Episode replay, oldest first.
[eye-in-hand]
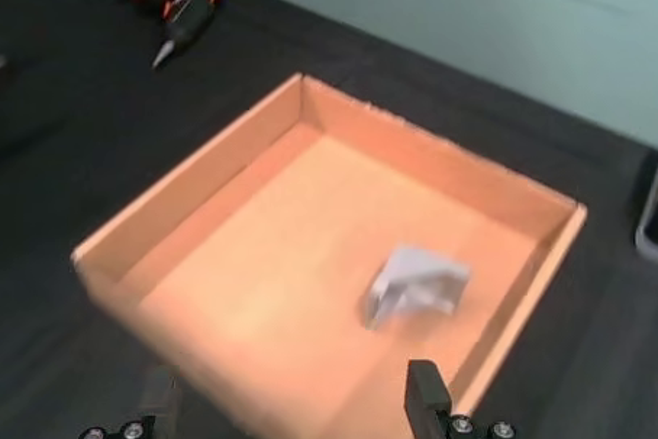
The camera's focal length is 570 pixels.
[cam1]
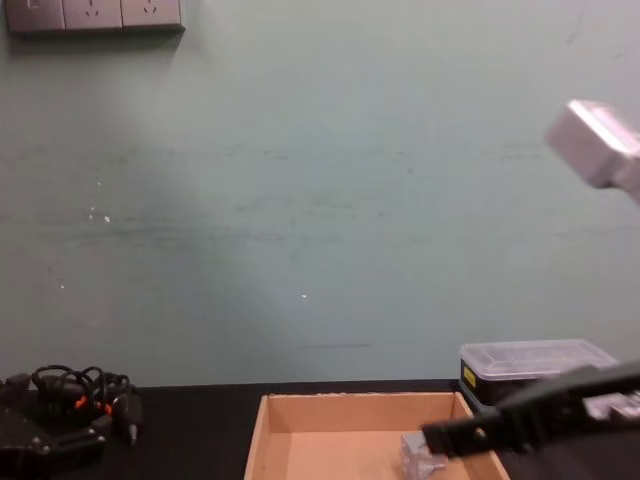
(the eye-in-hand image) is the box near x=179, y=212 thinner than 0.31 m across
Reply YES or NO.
YES

